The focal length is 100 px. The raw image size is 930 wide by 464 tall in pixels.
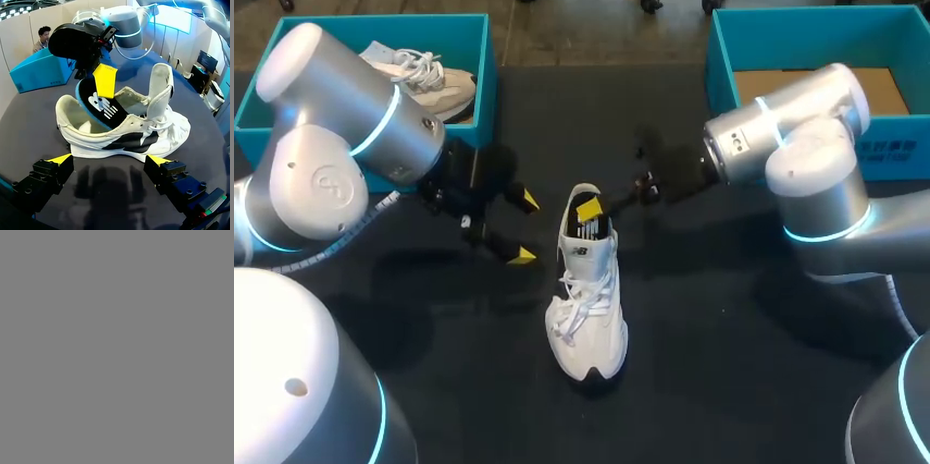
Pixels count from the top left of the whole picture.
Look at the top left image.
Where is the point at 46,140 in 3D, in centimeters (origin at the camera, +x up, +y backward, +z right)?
(-6.4, -21.1, -17.4)

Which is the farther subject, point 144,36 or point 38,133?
point 144,36

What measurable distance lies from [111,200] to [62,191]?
100 mm

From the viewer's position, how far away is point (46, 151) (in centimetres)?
19.2

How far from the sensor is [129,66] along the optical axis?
0.499 meters

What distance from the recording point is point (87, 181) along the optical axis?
0.162 meters

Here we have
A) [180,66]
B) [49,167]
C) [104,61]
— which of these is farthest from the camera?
[180,66]

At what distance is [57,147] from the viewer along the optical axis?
20.2cm

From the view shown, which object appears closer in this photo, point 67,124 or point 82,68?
point 67,124

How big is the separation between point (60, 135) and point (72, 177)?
11.0 centimetres

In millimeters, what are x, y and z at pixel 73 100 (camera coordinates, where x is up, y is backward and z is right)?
(24, -155, -67)

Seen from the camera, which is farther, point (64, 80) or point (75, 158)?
point (64, 80)

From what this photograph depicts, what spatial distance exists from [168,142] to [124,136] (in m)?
0.093

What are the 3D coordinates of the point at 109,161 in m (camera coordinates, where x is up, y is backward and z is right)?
(-0.095, -0.193, -0.011)

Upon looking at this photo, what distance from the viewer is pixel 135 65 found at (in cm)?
52.0

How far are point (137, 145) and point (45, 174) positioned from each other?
0.451 ft

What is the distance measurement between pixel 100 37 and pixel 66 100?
0.118 meters

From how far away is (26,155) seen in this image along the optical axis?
0.172 m

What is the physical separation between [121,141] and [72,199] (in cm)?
15.4

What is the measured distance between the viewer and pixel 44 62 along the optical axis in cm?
27.4

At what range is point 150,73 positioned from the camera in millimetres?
461

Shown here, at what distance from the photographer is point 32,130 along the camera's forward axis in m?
0.224

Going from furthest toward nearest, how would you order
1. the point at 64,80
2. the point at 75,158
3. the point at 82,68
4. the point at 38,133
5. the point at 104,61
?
1. the point at 64,80
2. the point at 38,133
3. the point at 75,158
4. the point at 82,68
5. the point at 104,61
